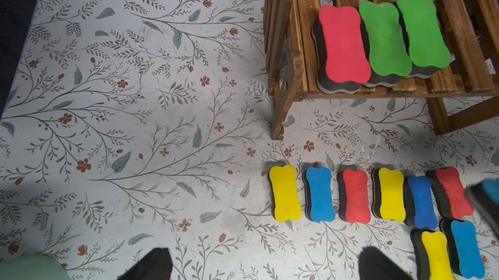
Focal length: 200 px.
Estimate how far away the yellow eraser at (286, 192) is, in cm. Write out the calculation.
Physical span ≈ 3.4 cm
Endpoints: (273, 195), (297, 191)
Span in pixels = √((297 − 273)² + (195 − 191)²) = 24 px
Distance from the camera = focal length × physical span / span in pixels = 200 × 3.4 / 24 = 28.3 cm
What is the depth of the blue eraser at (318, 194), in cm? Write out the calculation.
Physical span ≈ 3.5 cm
Endpoints: (306, 195), (331, 193)
Span in pixels = √((331 − 306)² + (195 − 193)²) = 25 px
Distance from the camera = focal length × physical span / span in pixels = 200 × 3.5 / 25 = 28.0 cm
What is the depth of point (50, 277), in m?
0.242
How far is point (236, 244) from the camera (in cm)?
27.6
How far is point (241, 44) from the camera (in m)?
0.354
